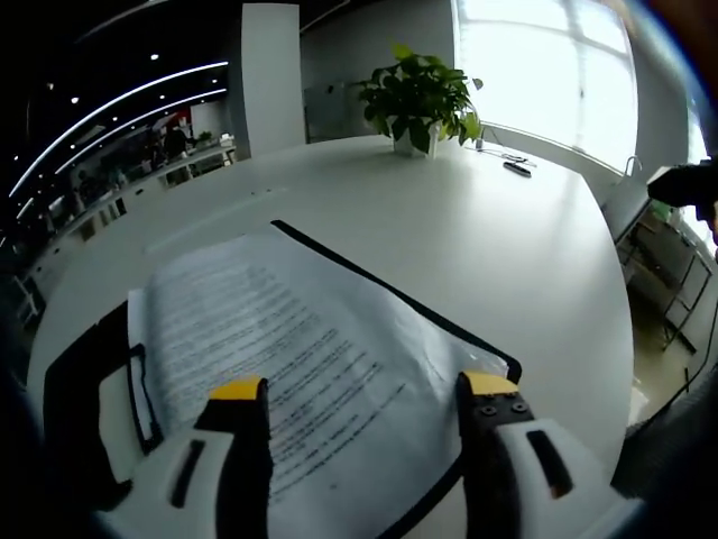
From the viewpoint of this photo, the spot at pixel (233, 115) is 82.1in away.
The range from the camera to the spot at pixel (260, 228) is 11.0in.
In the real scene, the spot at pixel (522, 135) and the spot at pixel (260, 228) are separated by 86.0in, point to point.
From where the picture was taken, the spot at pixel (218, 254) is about 8.8in away.
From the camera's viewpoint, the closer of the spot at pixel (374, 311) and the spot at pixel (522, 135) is the spot at pixel (374, 311).
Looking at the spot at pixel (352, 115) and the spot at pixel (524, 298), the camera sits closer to the spot at pixel (524, 298).
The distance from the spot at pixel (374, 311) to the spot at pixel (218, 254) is 7.3in.
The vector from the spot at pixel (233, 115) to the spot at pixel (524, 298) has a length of 124.9in.
